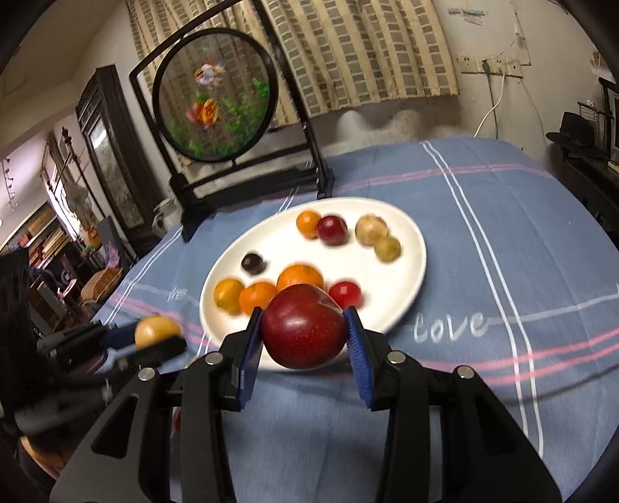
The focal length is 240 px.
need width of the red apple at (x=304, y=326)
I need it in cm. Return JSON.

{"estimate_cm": 4.0}

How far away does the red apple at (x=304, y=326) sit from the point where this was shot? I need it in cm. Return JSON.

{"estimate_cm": 9.7}

